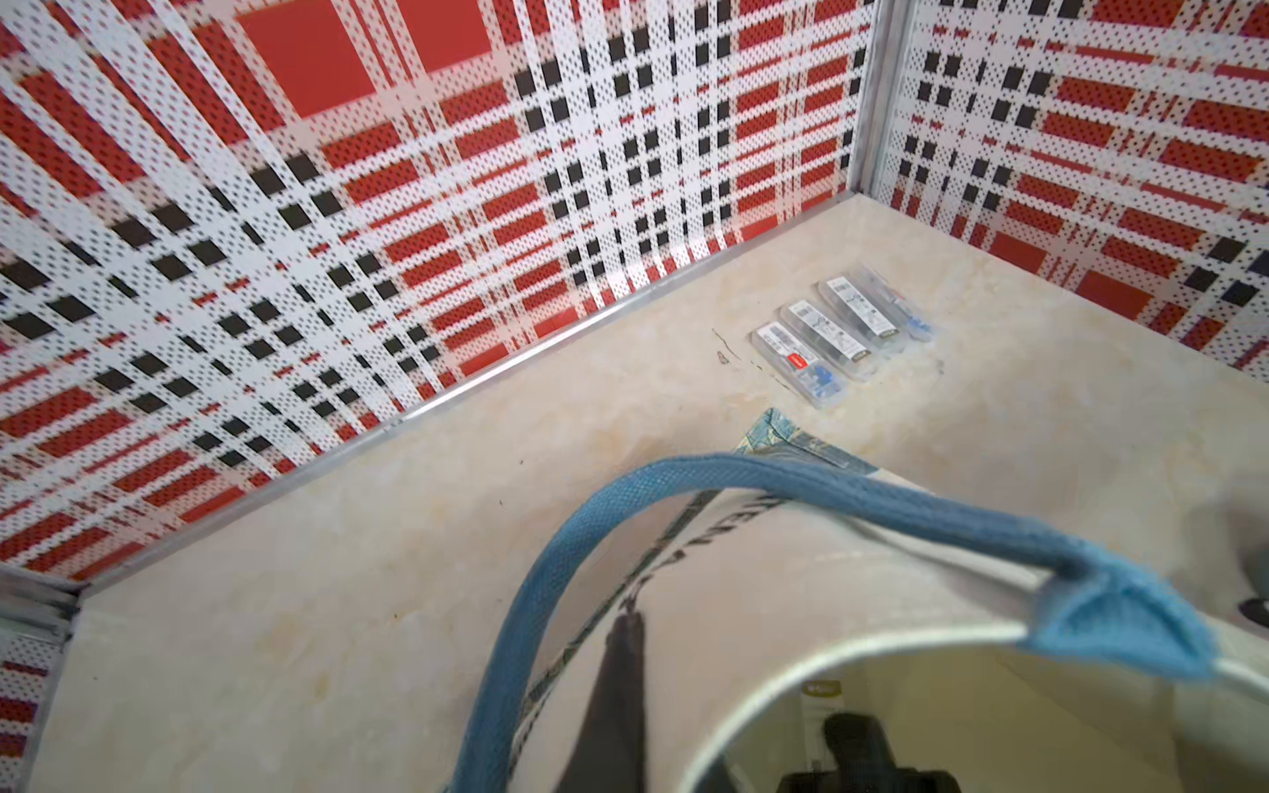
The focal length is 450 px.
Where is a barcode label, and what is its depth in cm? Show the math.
Pixel: (821, 326)
Opposite edges: (794, 304), (862, 357)
Span in pixels = √((862 - 794)² + (357 - 304)²) = 86 px
Actual span ≈ 10.7 cm
Depth = focal length × actual span / span in pixels = 450 × 10.7 / 86 = 56.0 cm
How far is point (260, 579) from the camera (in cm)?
47.2
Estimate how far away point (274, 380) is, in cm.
52.2
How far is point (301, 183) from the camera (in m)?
0.427
